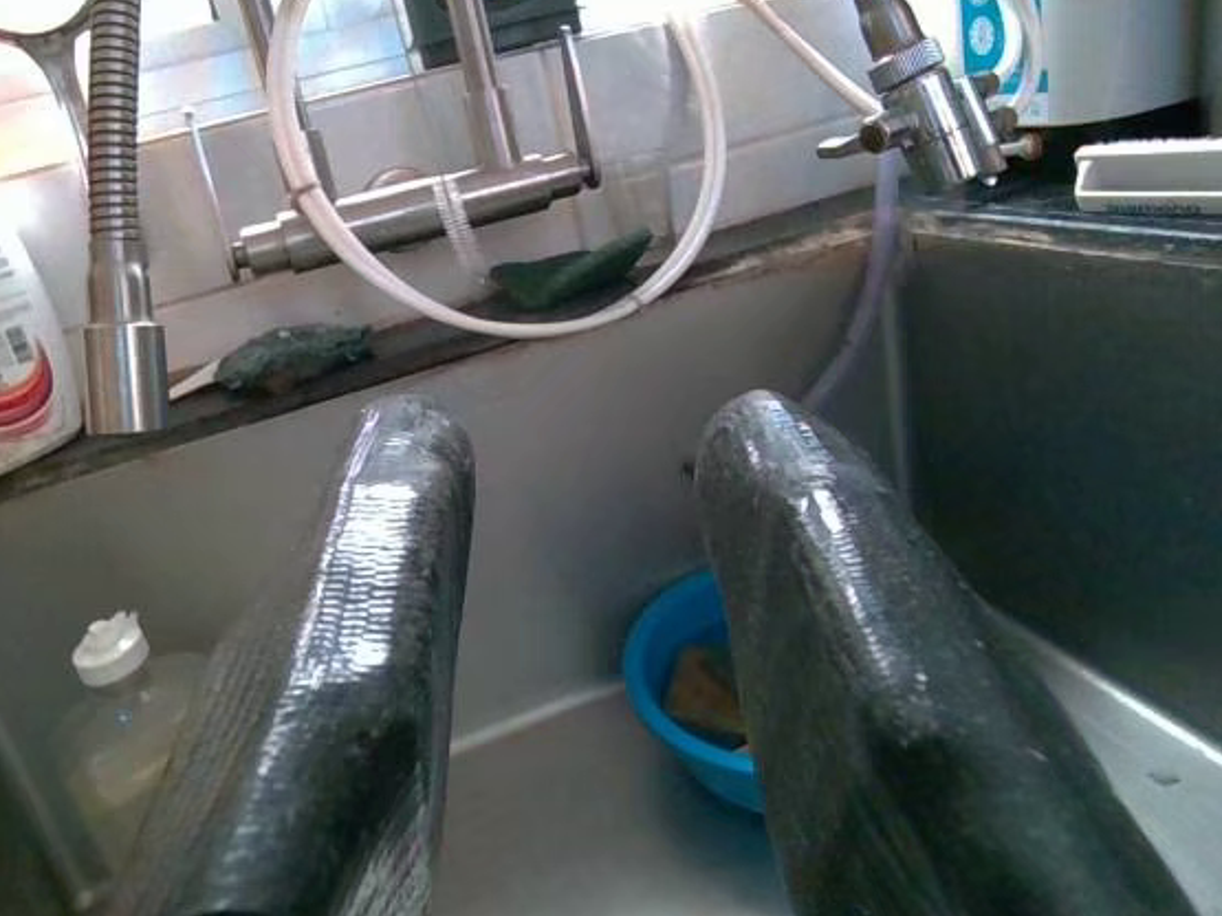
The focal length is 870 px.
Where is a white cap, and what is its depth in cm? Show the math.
Pixel: (111, 650)
Opposite edges: (73, 664), (144, 636)
Size in the image = √((144 - 73)² + (664 - 636)²) = 76 px
Physical size ≈ 3.1 cm
Depth = focal length × physical size / size in the image = 870 × 3.1 / 76 = 35.5 cm
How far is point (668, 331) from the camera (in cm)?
45.4
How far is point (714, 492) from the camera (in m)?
0.097
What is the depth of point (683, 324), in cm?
45.6
